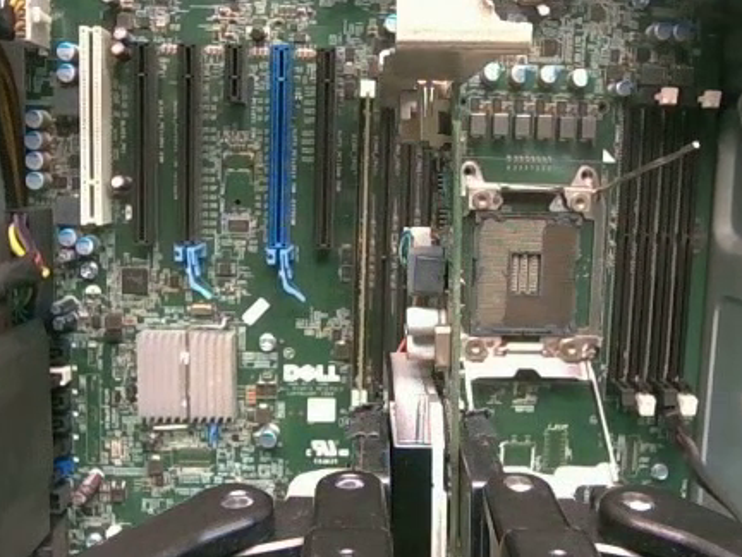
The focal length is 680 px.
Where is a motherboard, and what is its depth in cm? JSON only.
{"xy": [255, 214], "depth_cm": 31.3}
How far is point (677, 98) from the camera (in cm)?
30.4
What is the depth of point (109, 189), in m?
0.303
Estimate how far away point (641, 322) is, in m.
0.327
